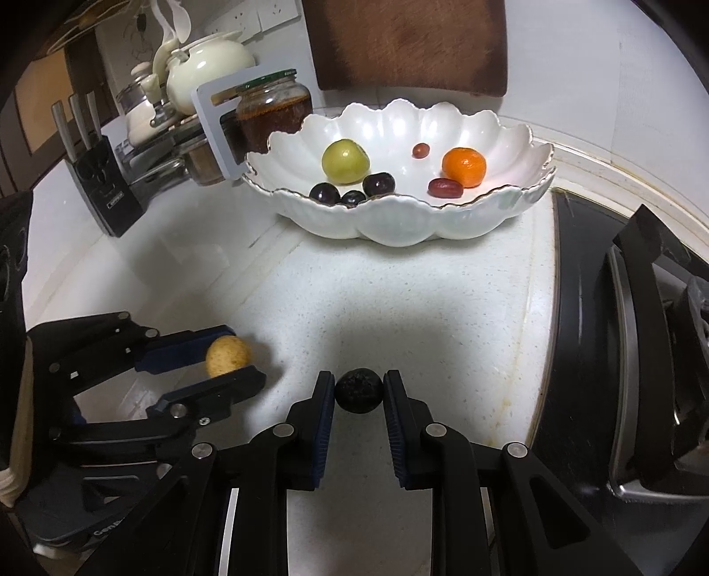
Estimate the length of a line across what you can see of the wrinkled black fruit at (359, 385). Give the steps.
Actual span ≈ 2.1 cm
Opposite edges: (359, 368), (359, 414)
Apparent span = 414 - 368 = 46 px
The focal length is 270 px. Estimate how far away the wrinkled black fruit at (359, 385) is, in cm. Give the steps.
Depth = focal length · actual span / apparent span = 270 · 2.1 / 46 = 12.3 cm
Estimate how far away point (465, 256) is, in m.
0.189
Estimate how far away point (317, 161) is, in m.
0.285
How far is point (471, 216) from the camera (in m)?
0.136
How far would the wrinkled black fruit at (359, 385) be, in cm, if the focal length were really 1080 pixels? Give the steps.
Depth = focal length · actual span / apparent span = 1080 · 2.1 / 46 = 49.3 cm
